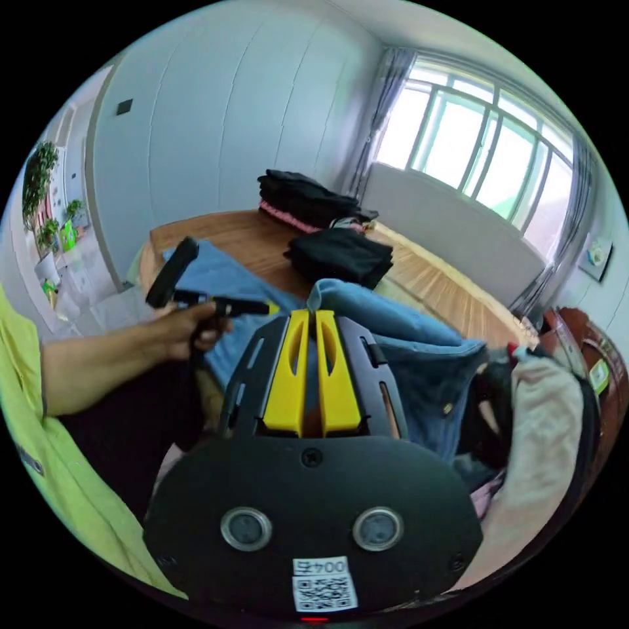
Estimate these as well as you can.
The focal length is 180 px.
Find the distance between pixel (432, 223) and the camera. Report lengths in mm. 1824 mm
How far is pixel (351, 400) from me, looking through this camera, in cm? 6.7 cm
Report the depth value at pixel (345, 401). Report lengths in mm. 67 mm
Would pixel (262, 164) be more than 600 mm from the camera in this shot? Yes
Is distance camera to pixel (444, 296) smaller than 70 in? Yes
